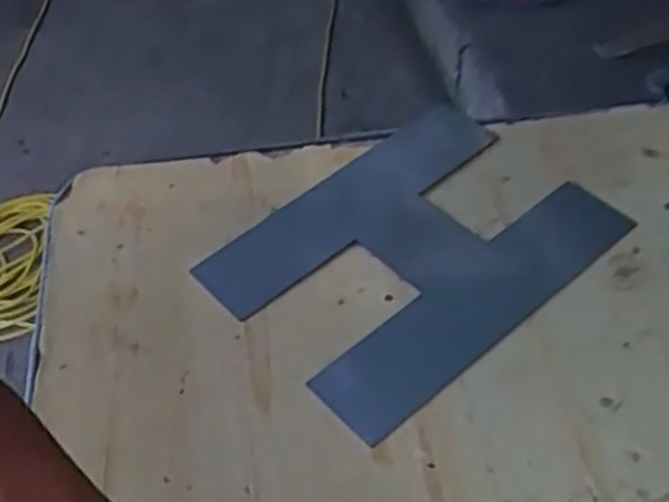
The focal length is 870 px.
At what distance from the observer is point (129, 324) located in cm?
55.3

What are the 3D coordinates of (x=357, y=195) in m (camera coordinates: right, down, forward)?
(0.016, -0.038, 0.600)

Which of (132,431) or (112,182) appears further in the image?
(112,182)

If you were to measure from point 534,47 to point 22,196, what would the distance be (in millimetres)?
939

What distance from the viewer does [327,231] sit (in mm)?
585

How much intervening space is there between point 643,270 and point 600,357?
7.5 cm

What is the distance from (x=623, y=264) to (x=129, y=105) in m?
1.421

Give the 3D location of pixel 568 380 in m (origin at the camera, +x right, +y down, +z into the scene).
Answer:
(0.134, 0.075, 0.507)

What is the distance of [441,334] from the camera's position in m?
0.534

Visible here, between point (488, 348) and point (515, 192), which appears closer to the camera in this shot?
point (488, 348)

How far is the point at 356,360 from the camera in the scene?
20.71 inches

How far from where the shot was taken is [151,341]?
0.541 metres

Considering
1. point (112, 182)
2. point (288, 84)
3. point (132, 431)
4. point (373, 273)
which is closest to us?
point (132, 431)

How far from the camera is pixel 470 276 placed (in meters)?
0.559

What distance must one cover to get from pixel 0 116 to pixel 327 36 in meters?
0.687

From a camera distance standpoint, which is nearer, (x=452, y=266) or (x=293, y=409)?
(x=293, y=409)

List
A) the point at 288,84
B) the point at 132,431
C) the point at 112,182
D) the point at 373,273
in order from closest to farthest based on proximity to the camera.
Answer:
the point at 132,431 → the point at 373,273 → the point at 112,182 → the point at 288,84

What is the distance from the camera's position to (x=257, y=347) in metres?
0.531

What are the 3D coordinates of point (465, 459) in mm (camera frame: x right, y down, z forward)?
(71, 113, 478)

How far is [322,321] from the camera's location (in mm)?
543

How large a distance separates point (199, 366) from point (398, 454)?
0.130 m

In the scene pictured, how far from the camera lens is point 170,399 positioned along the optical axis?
511mm

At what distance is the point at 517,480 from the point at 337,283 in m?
0.167
